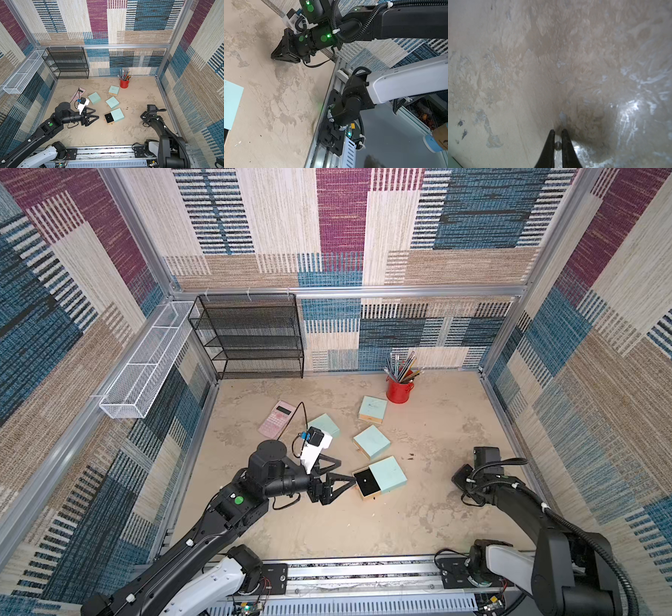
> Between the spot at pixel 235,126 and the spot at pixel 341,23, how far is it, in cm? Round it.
30
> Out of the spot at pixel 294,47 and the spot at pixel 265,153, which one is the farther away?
spot at pixel 294,47
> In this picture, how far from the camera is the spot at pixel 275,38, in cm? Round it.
55
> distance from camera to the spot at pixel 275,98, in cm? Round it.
43
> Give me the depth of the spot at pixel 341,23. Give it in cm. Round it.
39
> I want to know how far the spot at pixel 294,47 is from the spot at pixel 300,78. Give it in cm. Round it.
12
